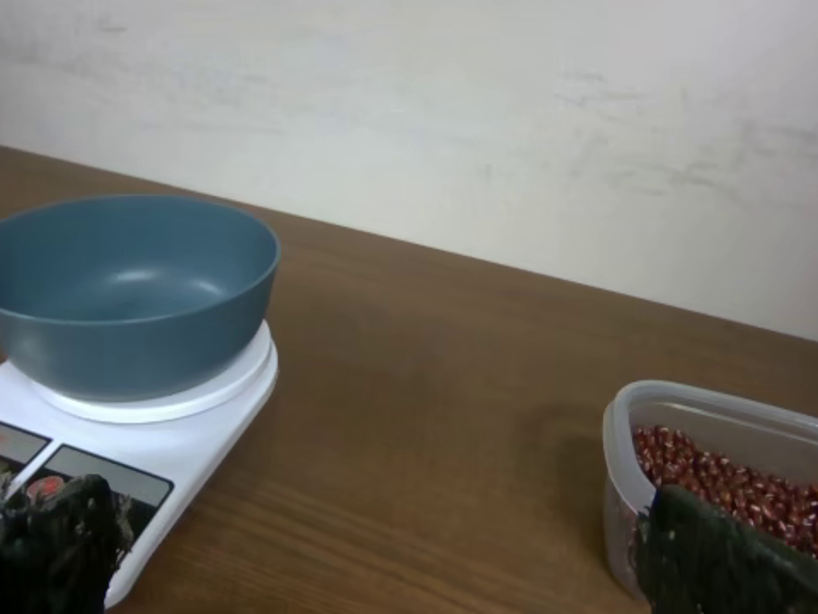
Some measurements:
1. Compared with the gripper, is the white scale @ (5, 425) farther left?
yes
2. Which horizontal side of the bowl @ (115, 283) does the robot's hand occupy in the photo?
right
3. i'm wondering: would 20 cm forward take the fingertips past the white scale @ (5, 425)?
yes
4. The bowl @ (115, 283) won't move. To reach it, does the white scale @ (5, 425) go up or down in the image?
up
